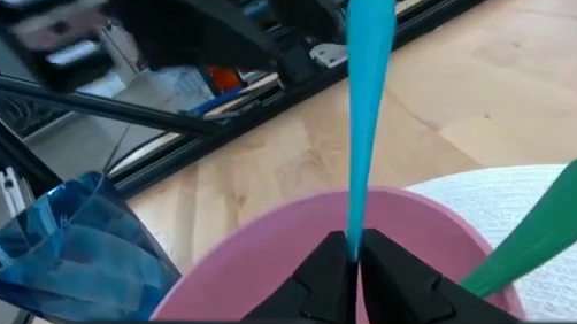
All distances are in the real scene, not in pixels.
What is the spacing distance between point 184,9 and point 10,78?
0.391 metres

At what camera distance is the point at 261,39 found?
0.128 m

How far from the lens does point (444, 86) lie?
0.356m

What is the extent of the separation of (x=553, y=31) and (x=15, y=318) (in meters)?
0.604

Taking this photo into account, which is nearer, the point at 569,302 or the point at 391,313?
the point at 391,313

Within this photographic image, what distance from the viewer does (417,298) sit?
0.206 feet

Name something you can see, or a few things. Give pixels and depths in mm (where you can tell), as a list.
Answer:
- teal utensil (362, 98)
- handle (351, 226)
- green utensil (544, 230): 89 mm

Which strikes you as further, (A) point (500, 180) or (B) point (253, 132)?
(B) point (253, 132)

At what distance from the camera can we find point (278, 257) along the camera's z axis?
186mm

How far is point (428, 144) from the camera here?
296mm

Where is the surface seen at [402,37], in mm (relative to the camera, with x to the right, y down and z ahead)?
(149, -161, 480)

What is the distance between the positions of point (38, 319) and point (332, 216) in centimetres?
34.8

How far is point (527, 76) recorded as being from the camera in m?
0.304

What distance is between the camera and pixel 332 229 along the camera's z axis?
0.179 metres

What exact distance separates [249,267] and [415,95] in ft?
0.856

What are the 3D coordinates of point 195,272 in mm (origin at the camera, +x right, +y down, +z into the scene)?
(-44, 54, 181)

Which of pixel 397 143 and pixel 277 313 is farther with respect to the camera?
pixel 397 143

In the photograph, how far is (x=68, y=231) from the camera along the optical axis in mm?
211
